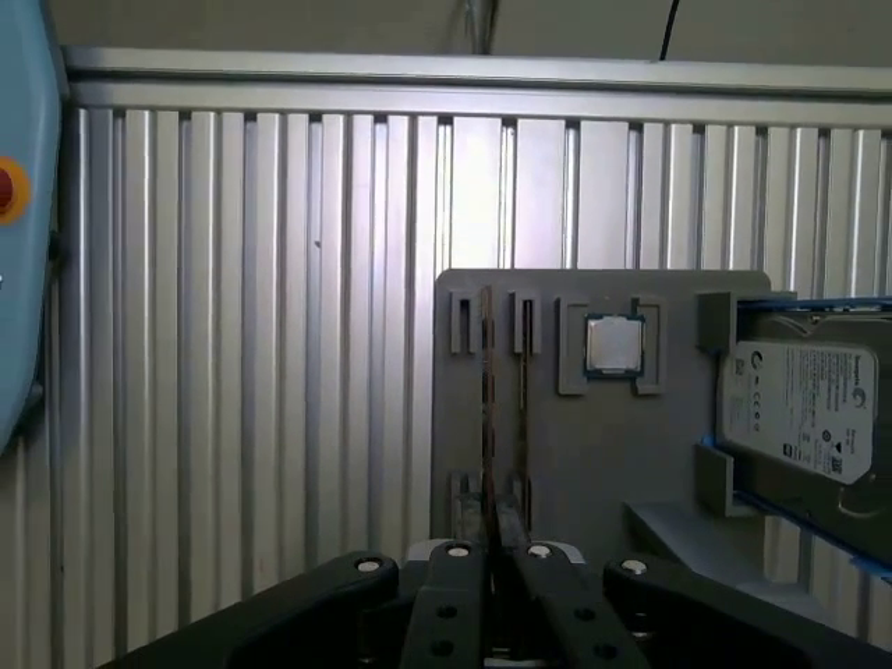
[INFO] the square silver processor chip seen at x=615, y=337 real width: 3.4 cm
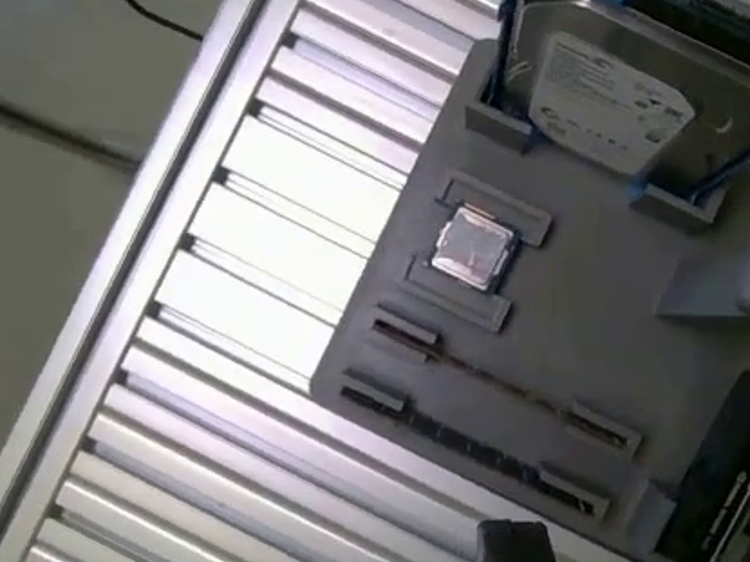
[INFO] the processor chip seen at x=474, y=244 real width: 3.6 cm
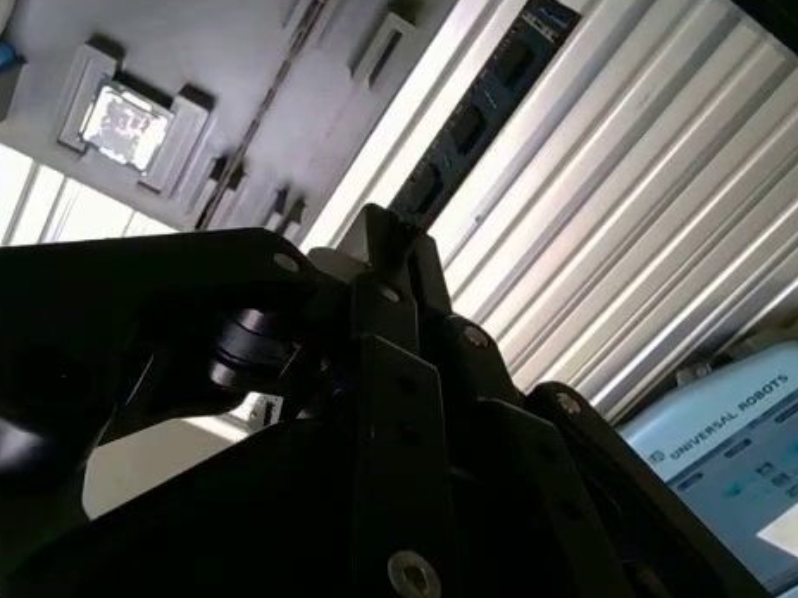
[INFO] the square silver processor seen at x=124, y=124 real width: 3.7 cm
